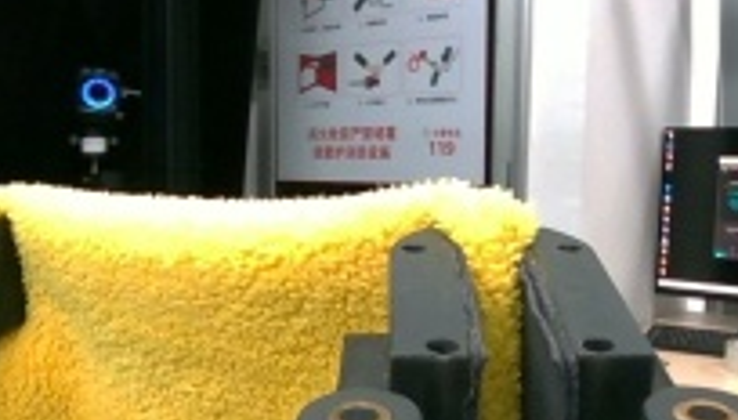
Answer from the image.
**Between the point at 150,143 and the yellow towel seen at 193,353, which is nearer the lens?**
The yellow towel seen at 193,353.

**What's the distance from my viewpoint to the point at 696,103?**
About 1.84 m.

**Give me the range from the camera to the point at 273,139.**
About 1.72 m.

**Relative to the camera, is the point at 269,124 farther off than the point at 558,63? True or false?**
True.

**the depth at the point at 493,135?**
About 1.40 m.

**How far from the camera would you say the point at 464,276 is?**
About 0.10 m.

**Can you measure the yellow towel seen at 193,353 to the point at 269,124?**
About 1.60 m.

